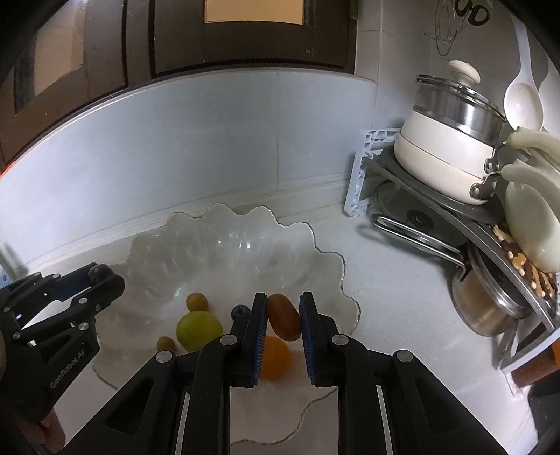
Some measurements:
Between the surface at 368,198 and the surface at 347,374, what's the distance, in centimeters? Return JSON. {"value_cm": 36.0}
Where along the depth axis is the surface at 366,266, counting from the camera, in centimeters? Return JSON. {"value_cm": 30.5}
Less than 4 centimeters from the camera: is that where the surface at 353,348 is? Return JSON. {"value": false}
